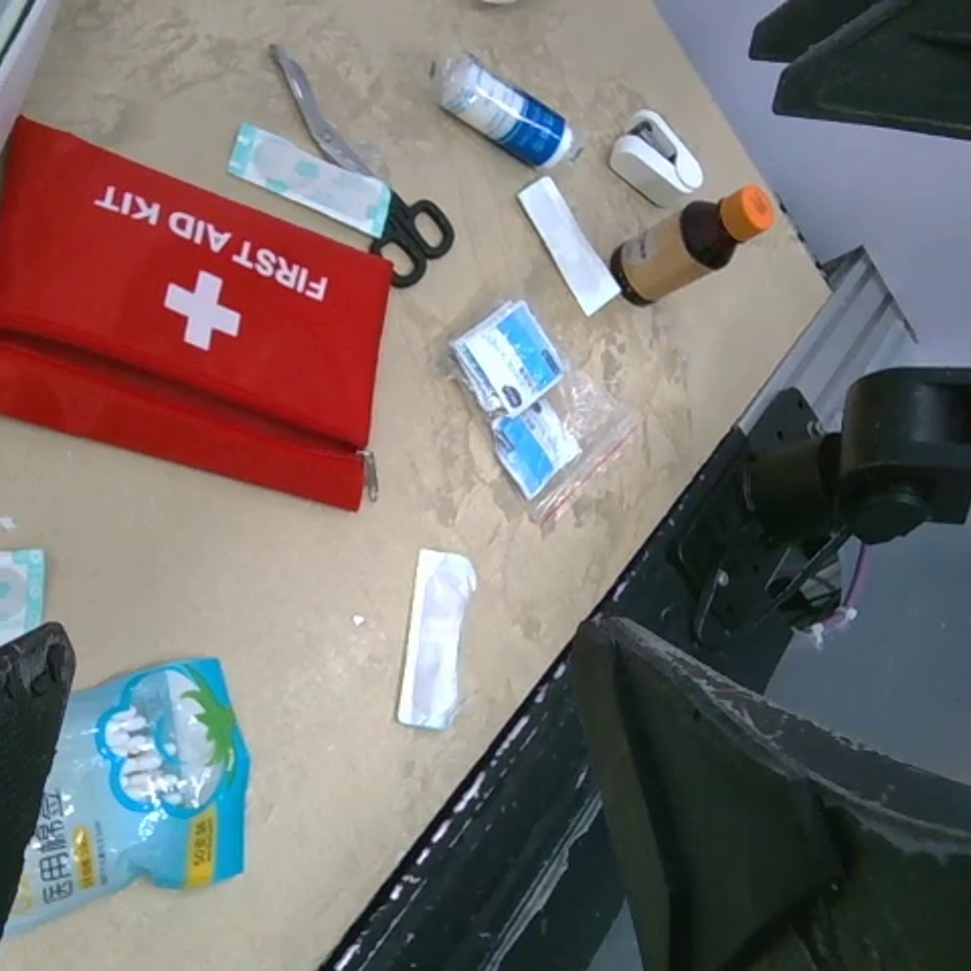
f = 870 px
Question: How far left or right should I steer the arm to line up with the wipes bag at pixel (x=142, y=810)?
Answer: Left 8.5 cm.

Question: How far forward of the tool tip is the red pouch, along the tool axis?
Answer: Approximately 23.3 cm.

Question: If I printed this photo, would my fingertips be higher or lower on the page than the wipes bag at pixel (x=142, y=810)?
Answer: Higher.

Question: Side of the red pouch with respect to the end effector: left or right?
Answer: Left.

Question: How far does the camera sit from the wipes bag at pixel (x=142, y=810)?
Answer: Approximately 33.2 cm.

